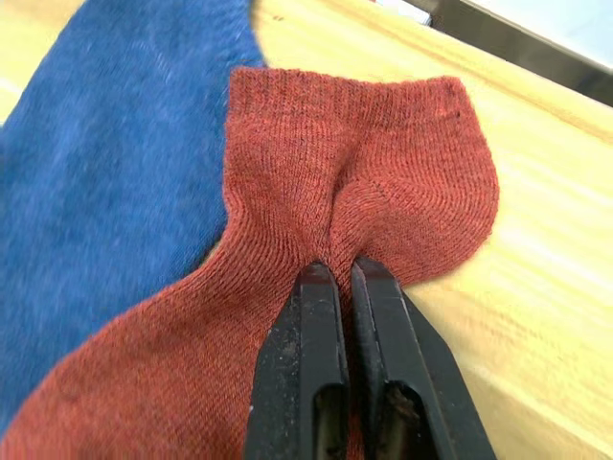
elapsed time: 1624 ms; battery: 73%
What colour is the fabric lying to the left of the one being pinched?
It is blue.
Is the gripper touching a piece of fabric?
Yes, it's pinching it.
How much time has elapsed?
The elapsed time is 1624 ms.
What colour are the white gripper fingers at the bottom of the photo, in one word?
Black.
The point at column 58, row 283 is less than 6 cm from camera, true? Return a boolean.
False
